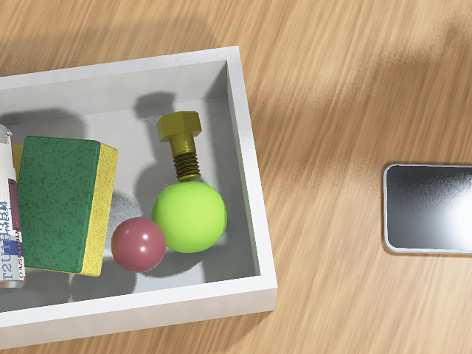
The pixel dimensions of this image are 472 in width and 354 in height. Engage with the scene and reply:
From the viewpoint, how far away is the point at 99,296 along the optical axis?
2.922ft

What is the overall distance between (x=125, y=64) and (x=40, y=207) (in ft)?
0.438

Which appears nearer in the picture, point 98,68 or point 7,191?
point 7,191

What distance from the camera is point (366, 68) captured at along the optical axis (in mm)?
960

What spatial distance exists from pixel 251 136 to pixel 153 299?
0.484 ft

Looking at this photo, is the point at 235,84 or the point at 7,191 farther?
the point at 235,84

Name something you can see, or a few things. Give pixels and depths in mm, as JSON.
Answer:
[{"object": "ball", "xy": [138, 245], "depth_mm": 833}, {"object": "sponge", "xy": [65, 203], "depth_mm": 834}]

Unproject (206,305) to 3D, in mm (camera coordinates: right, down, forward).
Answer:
(-23, 97, 840)

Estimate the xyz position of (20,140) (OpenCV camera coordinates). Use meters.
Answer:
(-0.182, -0.031, 0.936)

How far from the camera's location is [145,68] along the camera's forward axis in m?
0.879

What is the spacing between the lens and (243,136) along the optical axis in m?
0.859

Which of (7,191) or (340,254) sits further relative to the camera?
(340,254)

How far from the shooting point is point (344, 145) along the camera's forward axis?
0.937 m

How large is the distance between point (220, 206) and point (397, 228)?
0.489 feet

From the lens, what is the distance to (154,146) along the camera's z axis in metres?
0.934

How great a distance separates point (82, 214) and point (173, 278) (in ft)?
0.355

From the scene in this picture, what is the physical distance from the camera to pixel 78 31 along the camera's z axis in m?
0.973

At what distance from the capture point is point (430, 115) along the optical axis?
37.23 inches
